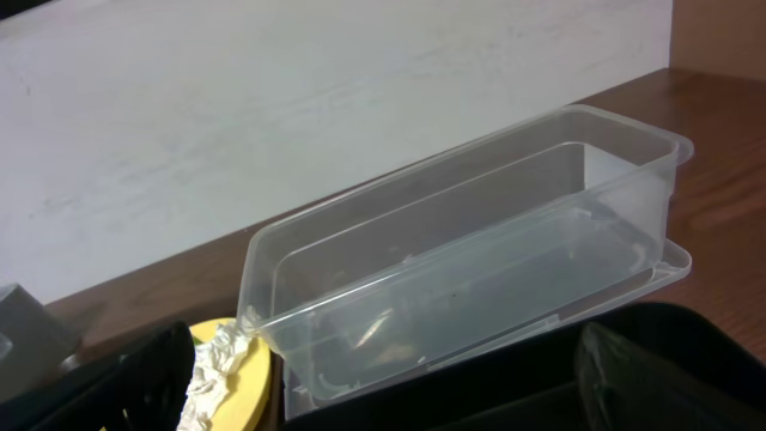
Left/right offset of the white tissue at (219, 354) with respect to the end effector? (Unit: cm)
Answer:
left by 14 cm
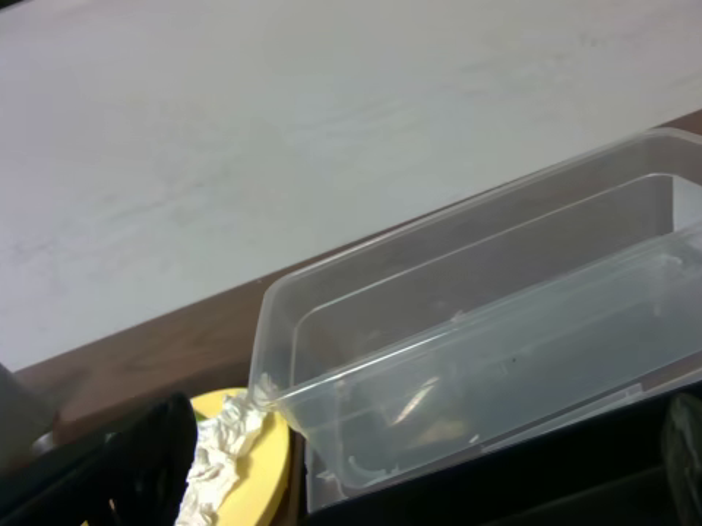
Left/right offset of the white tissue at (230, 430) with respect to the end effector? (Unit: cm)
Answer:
left by 14 cm
